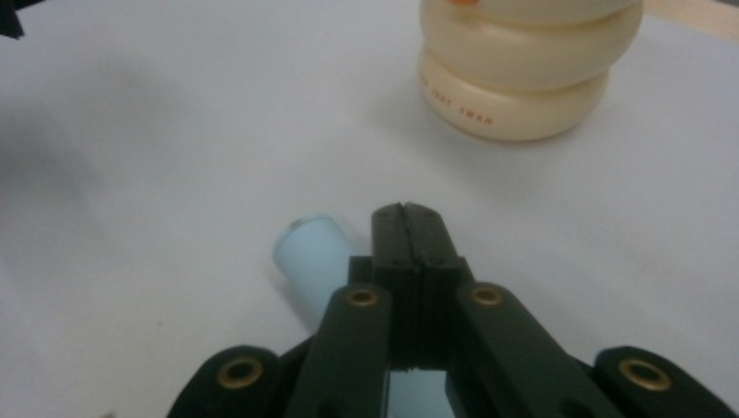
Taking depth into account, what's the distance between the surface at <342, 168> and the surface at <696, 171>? Approximately 7.2 in
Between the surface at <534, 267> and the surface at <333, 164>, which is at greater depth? The surface at <333, 164>
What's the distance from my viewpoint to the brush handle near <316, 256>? Approximately 6.2 in
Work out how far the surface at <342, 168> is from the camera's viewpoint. Approximately 8.2 in
